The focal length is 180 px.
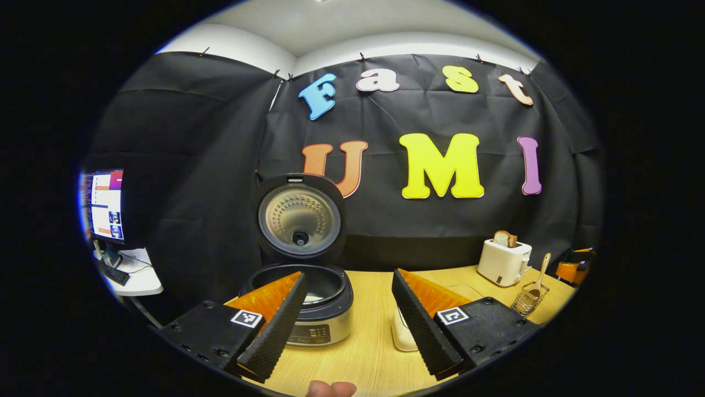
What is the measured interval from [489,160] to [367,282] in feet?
2.342

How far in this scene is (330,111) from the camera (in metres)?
0.802

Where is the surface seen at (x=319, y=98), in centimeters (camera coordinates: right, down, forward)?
(-18.1, -64.6, 81.3)

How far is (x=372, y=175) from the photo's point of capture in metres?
0.710

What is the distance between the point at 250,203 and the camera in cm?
80.6

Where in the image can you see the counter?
[364, 352]

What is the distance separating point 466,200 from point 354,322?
592 millimetres

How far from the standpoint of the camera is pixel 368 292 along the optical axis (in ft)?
1.651

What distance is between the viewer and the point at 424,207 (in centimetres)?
62.8

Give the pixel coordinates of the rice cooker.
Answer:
(310, 300)

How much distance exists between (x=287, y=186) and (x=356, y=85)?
2.574 ft

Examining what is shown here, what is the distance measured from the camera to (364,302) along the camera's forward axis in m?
0.441

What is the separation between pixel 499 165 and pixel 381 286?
693 millimetres

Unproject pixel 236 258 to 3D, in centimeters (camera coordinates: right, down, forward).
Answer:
(-58.6, 33.6, 70.7)

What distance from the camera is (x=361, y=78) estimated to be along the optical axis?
736mm

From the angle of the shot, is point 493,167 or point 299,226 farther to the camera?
point 493,167

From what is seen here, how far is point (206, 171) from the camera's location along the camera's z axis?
0.609 metres

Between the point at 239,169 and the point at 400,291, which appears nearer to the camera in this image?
the point at 400,291
